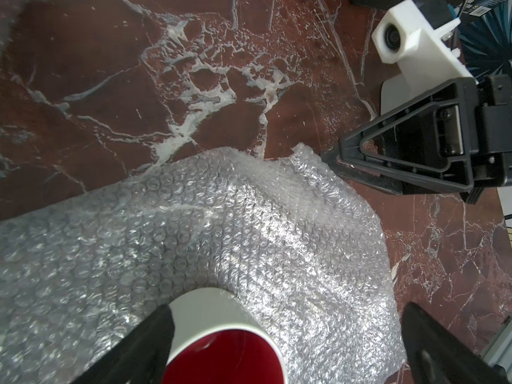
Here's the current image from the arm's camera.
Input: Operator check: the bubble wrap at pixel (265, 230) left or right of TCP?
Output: The lateral correction needed for the bubble wrap at pixel (265, 230) is to the left.
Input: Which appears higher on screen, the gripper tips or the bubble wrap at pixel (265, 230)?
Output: In the picture, the bubble wrap at pixel (265, 230) appears higher than the gripper tips.
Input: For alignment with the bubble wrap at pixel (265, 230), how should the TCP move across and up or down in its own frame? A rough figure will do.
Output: To line the gripper up with the bubble wrap at pixel (265, 230) in its own frame, it should move 2 cm left and 6 cm down.
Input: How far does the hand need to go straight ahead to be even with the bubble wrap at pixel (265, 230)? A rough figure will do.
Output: For the fingertips to be even with the bubble wrap at pixel (265, 230), the arm must advance 12 cm.
